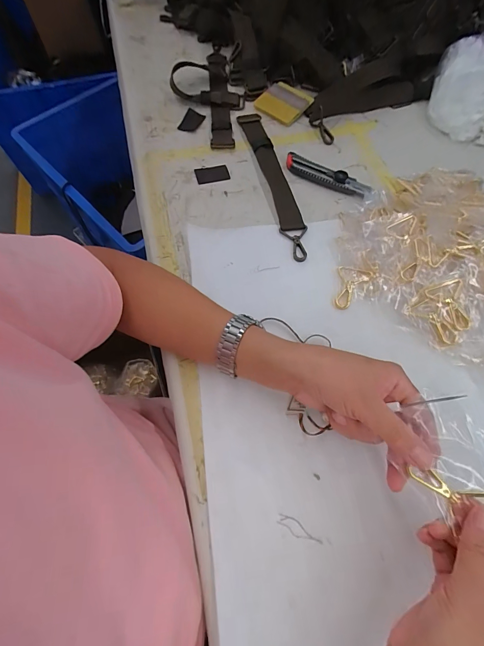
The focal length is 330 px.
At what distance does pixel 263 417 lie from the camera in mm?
363

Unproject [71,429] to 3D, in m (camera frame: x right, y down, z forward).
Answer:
(-0.118, 0.073, 0.226)

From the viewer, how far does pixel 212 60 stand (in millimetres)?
674

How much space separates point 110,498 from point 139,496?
0.087 ft

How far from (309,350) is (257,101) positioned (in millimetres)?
521

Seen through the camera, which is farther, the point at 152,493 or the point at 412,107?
the point at 412,107

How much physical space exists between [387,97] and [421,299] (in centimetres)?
43.7

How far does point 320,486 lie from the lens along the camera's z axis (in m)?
0.341

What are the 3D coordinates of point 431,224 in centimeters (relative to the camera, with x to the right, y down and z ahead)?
(25.7, -13.4, 44.3)

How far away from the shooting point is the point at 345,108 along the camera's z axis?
23.79 inches

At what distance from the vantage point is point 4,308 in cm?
20.7

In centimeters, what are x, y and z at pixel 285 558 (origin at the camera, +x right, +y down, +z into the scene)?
(4.2, 22.5, 31.1)

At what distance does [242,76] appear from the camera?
639 mm

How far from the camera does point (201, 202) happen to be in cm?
50.6

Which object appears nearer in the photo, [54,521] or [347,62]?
[54,521]

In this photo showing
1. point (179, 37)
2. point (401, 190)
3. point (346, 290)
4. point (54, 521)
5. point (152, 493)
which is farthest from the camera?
point (179, 37)

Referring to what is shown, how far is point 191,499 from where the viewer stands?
329 mm

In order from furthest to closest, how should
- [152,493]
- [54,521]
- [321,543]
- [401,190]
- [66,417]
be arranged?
1. [401,190]
2. [321,543]
3. [152,493]
4. [66,417]
5. [54,521]

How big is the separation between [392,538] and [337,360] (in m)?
0.187

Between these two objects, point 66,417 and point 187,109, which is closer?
point 66,417

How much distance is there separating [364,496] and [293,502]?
0.074 meters

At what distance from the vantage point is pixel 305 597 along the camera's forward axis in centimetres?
29.8

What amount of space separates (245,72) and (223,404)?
63.7cm
